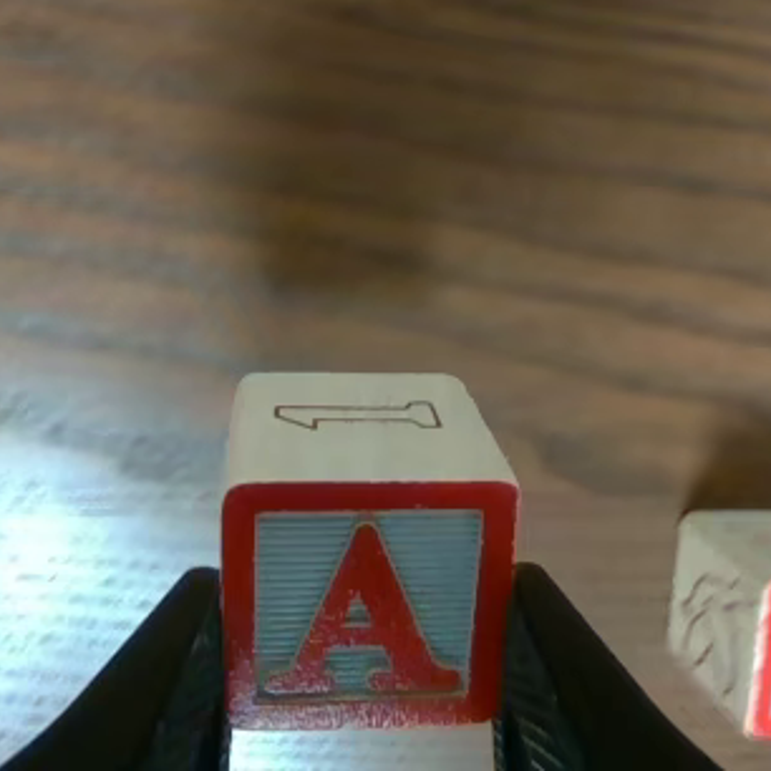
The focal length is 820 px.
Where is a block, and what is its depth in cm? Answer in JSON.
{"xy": [369, 505], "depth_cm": 8.2}
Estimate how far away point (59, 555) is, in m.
0.154
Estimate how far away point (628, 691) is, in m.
0.065
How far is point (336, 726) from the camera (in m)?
0.086
